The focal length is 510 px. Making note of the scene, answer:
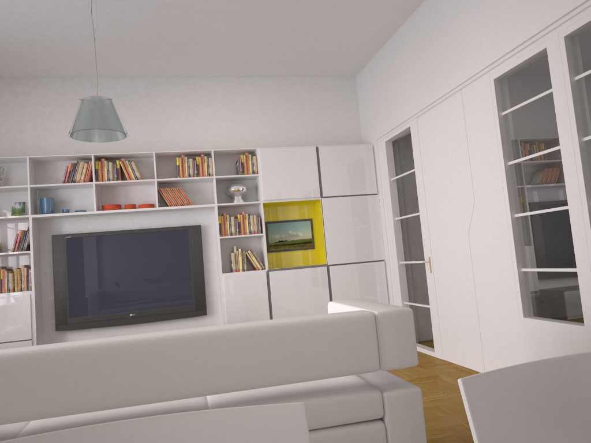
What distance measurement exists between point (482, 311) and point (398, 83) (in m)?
2.65

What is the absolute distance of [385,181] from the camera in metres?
6.18

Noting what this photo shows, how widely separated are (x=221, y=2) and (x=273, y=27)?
76 cm

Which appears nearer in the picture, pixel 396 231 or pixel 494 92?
pixel 494 92

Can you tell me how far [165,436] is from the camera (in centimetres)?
66

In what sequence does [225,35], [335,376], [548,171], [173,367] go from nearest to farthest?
[173,367]
[335,376]
[548,171]
[225,35]

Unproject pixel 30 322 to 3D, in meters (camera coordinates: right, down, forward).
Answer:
(-2.80, 1.18, 5.42)

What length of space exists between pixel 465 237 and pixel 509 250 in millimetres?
615

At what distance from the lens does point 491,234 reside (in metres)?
4.15

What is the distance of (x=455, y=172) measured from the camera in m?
4.63

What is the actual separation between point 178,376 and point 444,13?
4.00 meters

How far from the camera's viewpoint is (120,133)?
14.3 ft

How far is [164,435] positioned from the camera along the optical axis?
0.66m

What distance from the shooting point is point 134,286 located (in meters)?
5.89

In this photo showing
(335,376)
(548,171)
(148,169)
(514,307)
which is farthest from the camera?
(148,169)

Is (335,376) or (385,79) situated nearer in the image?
(335,376)

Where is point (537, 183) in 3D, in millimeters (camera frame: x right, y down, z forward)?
(1724, -193, 3652)

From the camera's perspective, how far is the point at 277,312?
5.99 meters

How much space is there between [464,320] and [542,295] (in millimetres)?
1065

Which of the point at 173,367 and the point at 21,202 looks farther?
the point at 21,202

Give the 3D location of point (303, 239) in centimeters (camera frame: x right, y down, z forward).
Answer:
(10, 36, 645)

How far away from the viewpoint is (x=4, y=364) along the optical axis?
193 cm

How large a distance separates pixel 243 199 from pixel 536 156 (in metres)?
3.61
